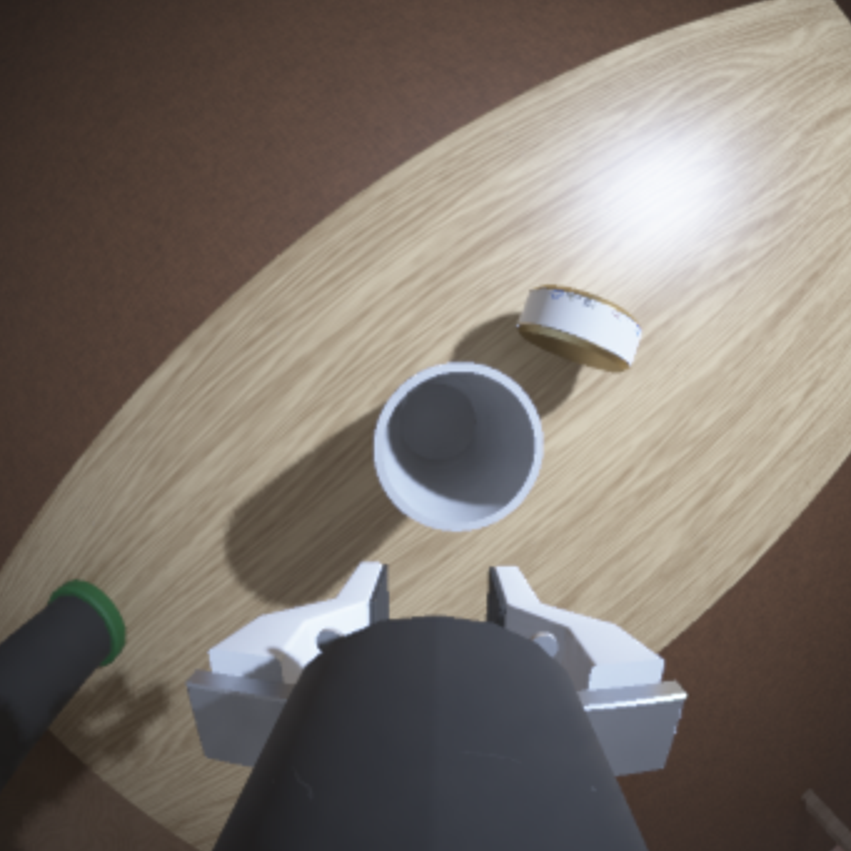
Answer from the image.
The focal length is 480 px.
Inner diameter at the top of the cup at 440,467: 0.08 m
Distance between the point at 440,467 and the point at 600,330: 0.15 m
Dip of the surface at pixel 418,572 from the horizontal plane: 0°
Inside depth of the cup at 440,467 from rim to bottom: 0.12 m
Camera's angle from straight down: 8°
